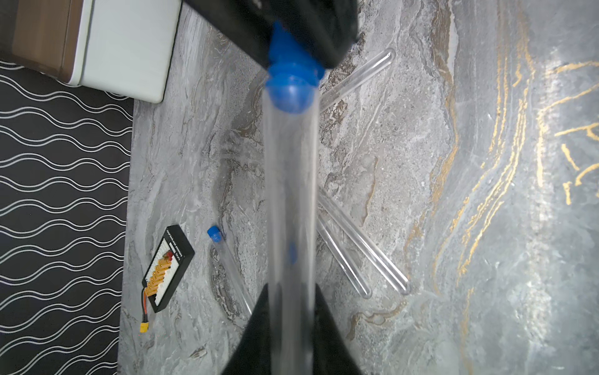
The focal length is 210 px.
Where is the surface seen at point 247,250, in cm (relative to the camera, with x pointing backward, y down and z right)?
(-29.5, 9.6, -6.7)

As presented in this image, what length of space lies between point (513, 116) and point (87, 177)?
0.704 metres

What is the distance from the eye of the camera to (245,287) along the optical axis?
29.5cm

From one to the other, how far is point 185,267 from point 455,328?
0.372m

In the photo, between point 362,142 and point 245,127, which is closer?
point 362,142

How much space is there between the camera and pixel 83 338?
472 mm

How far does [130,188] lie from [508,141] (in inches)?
25.32

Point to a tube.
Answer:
(289, 182)

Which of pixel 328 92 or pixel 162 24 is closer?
pixel 328 92

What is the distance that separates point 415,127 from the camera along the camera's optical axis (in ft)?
0.641

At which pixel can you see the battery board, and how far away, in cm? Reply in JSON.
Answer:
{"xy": [168, 263], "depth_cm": 36.0}

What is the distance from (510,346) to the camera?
15.8 cm

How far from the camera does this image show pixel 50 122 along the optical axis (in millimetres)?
418

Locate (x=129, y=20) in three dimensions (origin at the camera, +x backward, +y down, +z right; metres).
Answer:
(-0.340, -0.237, -0.270)

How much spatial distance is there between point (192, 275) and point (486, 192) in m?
0.406

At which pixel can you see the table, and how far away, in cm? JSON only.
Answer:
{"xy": [486, 226], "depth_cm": 16.8}

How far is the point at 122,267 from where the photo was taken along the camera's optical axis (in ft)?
1.720

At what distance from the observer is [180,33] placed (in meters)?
0.407

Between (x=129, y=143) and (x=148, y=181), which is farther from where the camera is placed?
(x=129, y=143)

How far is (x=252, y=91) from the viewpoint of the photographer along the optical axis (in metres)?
0.301
